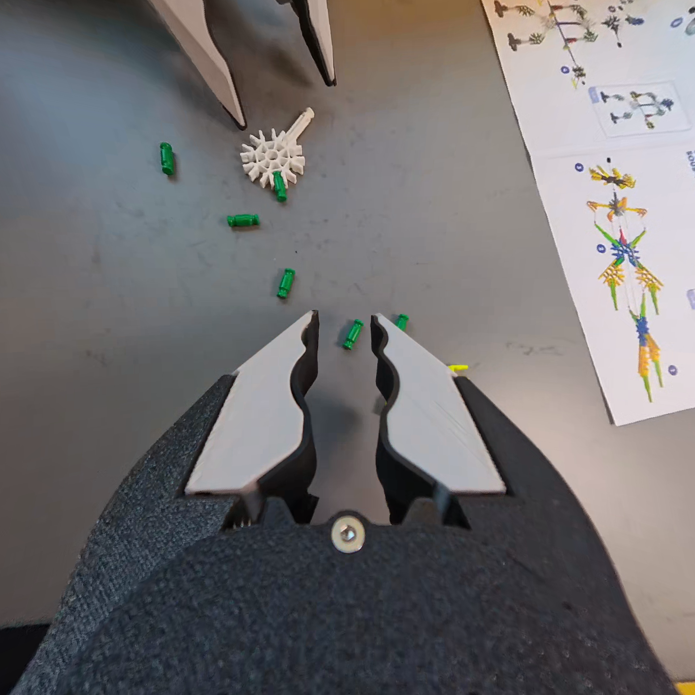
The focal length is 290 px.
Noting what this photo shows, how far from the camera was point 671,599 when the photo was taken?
0.535 ft

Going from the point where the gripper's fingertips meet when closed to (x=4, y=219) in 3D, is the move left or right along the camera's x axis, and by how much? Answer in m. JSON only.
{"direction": "left", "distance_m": 0.188}

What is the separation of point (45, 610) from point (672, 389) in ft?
1.181

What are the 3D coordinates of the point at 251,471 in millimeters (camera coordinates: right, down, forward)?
(-22, 28, 66)

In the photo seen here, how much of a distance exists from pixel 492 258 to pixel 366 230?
0.274 feet

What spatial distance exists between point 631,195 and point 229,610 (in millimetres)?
311

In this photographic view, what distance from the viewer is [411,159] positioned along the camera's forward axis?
19.4 cm

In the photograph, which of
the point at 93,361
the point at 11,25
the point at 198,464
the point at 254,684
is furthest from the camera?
the point at 11,25

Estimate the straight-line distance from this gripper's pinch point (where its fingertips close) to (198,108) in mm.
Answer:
169

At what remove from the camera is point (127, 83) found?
0.182 meters

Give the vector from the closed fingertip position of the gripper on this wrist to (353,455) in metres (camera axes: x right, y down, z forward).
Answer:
(0.003, 0.073, 0.006)

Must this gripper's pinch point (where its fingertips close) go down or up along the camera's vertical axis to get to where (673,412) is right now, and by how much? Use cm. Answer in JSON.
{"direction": "down", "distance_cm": 5.5}

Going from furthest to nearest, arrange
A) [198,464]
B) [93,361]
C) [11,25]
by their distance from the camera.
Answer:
[11,25] > [93,361] > [198,464]

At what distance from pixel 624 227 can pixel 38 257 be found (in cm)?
36.5

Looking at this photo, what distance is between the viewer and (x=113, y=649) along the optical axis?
0.130ft

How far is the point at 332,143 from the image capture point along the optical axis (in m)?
0.190

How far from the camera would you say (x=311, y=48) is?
17.5 cm

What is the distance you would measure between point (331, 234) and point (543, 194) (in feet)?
0.494

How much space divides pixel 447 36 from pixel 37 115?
0.276 meters

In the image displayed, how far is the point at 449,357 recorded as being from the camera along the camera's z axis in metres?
0.174

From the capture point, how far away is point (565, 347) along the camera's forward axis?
0.183 meters

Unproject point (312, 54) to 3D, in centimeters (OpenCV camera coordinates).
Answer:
(-2.2, -18.1, 18.0)

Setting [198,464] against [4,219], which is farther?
[4,219]

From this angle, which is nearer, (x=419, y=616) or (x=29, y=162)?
(x=419, y=616)

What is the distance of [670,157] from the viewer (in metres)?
0.215

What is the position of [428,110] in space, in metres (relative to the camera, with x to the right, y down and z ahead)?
(0.056, -0.164, 0.202)

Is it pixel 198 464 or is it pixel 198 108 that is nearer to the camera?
pixel 198 464
